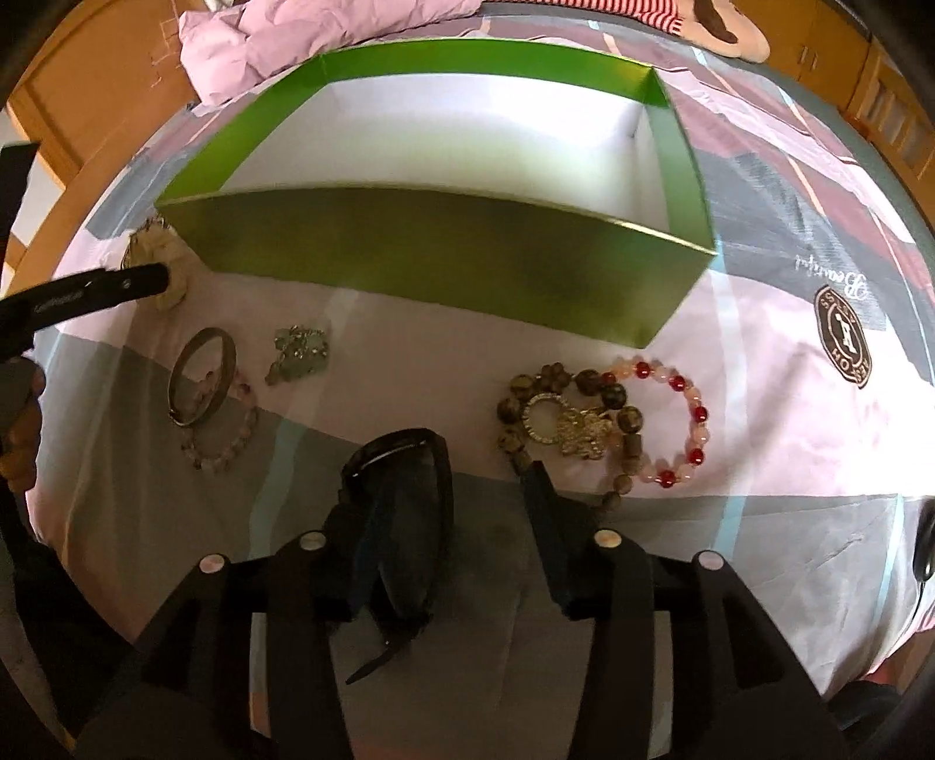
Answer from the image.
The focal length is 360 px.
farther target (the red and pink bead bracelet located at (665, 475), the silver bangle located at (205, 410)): The silver bangle
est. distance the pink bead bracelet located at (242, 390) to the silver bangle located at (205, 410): 27 mm
